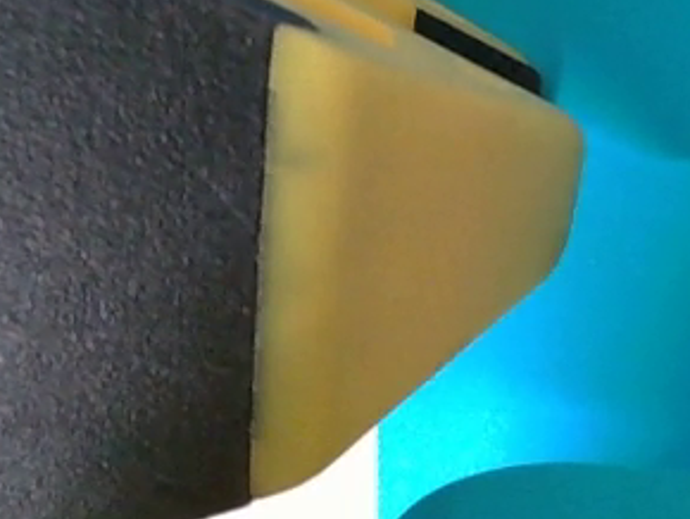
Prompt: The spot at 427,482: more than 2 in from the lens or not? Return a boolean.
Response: True

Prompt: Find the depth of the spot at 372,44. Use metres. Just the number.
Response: 0.066

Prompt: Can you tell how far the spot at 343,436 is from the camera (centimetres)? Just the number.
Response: 7.2

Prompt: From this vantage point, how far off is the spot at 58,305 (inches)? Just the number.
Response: 2.4

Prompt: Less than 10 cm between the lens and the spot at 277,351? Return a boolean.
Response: True

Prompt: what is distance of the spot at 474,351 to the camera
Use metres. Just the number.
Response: 0.119

